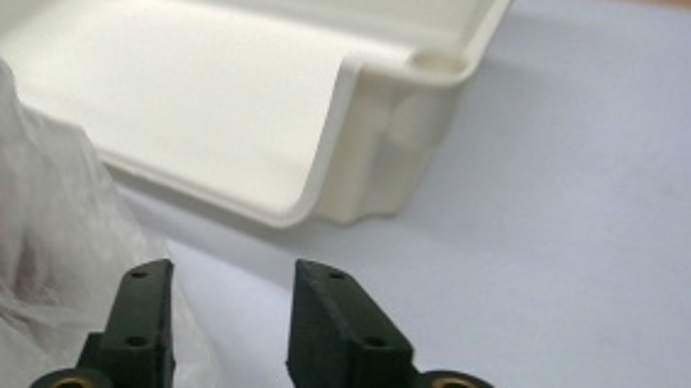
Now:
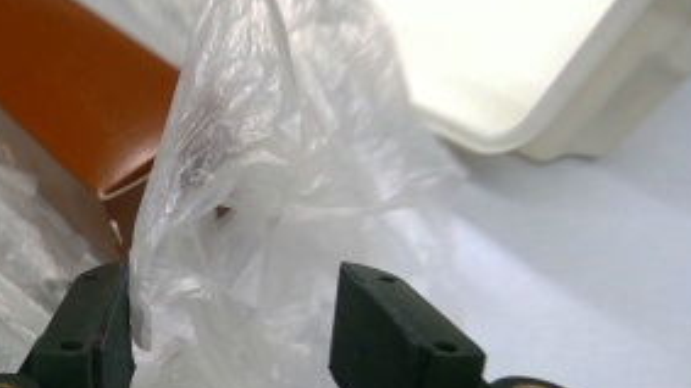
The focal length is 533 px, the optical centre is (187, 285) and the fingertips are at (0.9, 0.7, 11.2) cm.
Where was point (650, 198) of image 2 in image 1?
[442, 245]
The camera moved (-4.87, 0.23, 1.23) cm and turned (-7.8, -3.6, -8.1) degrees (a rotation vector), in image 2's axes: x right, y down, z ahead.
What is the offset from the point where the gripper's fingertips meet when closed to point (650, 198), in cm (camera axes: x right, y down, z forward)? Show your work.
In image 1: (442, 245)
Lens distortion: small
Corrected for the turn = (442, 245) rotated by (7.8, 3.6, 8.1) degrees = (497, 209)
Parallax in x = 497 - 650 = -153 px
Pixels from centre = 497 - 187 = 310 px
Depth = (focal length · move right - pixels from centre · move ahead) / parallax = (533 · (-4.87) - 310 · 1.23) / (-153) = (-2595.71 - 381.3) / (-153) = -2977.01 / (-153) = 19.5 cm
Right of the camera ≈ 17.2 cm
Down from the camera ≈ -3.2 cm
Offset = (right, down, depth) - fingertips = (17.2, -3.2, 19.5) - (0.9, 0.7, 11.2) = (16.3, -3.9, 8.3) cm
Between the fingers? no
